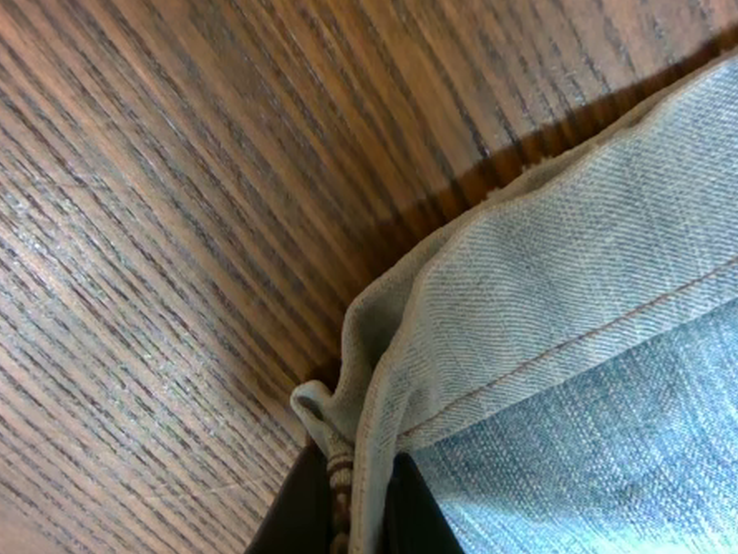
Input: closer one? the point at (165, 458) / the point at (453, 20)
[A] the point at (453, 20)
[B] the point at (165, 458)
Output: [A] the point at (453, 20)
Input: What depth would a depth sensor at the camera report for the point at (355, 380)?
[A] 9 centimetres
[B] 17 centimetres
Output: [A] 9 centimetres
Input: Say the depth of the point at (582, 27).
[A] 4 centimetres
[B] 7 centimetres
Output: [B] 7 centimetres
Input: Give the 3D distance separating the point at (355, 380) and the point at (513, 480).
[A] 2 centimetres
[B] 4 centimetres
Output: [B] 4 centimetres
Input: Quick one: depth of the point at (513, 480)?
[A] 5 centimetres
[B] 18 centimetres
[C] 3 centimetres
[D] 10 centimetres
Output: [D] 10 centimetres
